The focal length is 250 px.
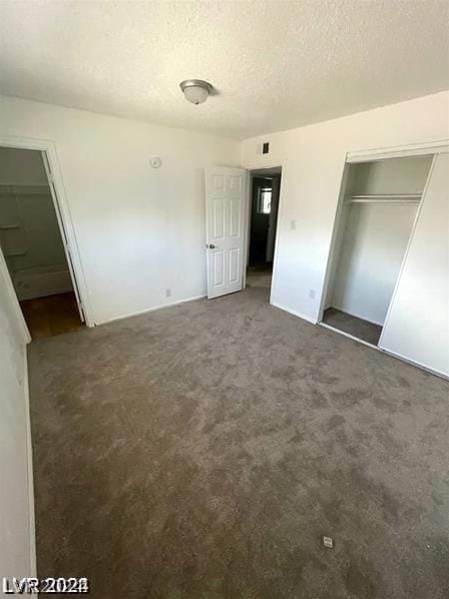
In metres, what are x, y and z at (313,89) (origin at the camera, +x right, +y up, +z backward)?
(0.70, 1.65, -1.95)

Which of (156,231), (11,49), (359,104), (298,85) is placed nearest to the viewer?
(11,49)

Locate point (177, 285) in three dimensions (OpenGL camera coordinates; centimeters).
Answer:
(-72, 21, -382)

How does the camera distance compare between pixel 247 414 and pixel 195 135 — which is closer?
pixel 247 414

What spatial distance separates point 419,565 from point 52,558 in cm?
170

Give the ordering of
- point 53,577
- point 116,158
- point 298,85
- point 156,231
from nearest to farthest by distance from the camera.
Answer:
point 53,577 → point 298,85 → point 116,158 → point 156,231

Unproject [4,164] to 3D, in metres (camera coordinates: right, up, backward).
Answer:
(-3.08, 1.89, -3.47)

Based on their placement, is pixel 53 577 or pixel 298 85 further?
pixel 298 85

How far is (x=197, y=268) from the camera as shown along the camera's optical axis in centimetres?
395

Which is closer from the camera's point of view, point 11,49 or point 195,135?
point 11,49

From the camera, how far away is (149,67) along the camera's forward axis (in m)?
1.67

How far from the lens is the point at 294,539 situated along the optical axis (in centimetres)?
122

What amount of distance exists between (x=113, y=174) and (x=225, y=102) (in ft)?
4.79

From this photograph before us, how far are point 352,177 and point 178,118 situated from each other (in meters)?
2.20

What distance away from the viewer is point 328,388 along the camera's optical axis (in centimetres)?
221

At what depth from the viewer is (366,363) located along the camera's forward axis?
2541mm

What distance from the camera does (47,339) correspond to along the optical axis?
114 inches

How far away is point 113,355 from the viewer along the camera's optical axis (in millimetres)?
2628

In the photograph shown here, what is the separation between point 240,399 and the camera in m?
2.08

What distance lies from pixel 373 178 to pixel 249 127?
64.9 inches

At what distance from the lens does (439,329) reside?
232cm

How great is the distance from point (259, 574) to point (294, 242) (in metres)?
3.13

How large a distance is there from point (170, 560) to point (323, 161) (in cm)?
353
